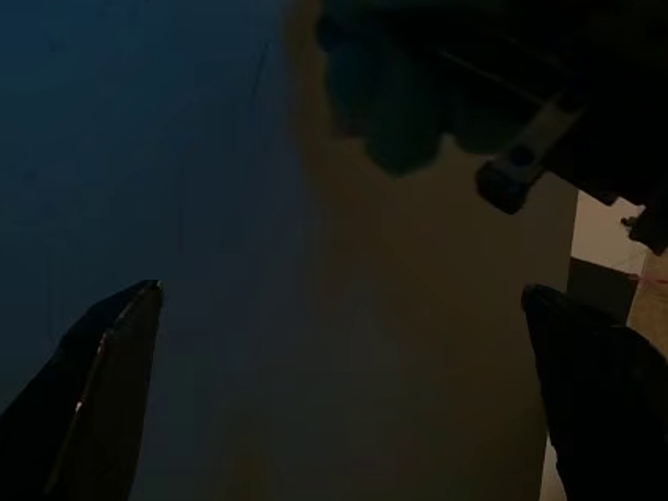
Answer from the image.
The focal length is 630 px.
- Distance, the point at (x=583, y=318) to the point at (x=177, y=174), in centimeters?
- They're about 20.4 centimetres apart.
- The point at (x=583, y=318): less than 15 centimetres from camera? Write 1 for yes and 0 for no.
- 1
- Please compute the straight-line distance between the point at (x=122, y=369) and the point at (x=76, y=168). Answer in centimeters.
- Estimated: 17.2 centimetres.
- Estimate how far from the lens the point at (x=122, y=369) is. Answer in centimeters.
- Around 8.7 centimetres.
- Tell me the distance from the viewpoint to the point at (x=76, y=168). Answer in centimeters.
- It's about 23.7 centimetres away.
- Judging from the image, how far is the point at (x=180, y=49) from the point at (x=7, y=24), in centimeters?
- About 6.6 centimetres, straight-line.
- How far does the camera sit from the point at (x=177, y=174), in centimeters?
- 26.5 centimetres from the camera.
